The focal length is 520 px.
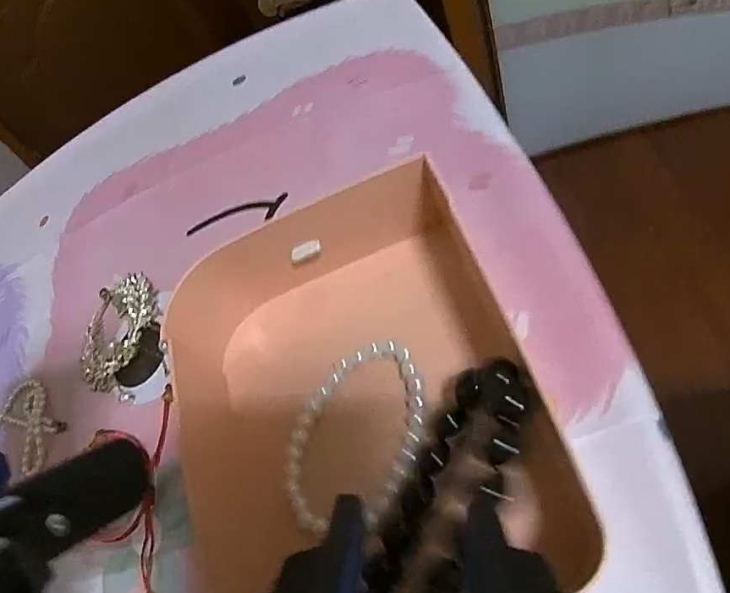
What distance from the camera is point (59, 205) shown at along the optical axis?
40.8 cm

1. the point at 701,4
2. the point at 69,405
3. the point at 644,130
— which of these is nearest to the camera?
the point at 69,405

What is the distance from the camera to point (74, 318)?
319 millimetres

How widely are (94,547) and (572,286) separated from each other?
10.73 inches

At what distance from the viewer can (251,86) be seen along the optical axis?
0.388 metres

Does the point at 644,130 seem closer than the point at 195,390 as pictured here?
No

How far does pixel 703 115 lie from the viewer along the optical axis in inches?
41.65

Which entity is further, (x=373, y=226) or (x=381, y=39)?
(x=381, y=39)

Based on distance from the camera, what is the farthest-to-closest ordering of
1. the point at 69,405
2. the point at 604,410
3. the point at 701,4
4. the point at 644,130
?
the point at 644,130, the point at 701,4, the point at 69,405, the point at 604,410

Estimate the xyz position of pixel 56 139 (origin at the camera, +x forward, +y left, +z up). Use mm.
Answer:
(1415, 1001, 542)

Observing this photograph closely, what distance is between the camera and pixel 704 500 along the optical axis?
662mm

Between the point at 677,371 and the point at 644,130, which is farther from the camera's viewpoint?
the point at 644,130

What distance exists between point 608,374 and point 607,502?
0.052m

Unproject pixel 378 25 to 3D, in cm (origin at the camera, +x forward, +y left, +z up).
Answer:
(38.3, -0.6, 22.3)

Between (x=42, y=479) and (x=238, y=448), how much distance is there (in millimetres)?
127

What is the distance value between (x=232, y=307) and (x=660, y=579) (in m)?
0.221

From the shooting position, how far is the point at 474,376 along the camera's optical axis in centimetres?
20.0

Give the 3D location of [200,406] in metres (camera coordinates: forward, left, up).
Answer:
(0.207, 0.070, -0.044)

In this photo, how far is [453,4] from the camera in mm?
754

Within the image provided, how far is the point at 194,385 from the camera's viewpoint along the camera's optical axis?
211mm

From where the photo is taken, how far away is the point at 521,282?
0.223 meters

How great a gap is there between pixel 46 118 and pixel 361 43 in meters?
1.439

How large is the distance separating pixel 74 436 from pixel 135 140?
10.31 inches
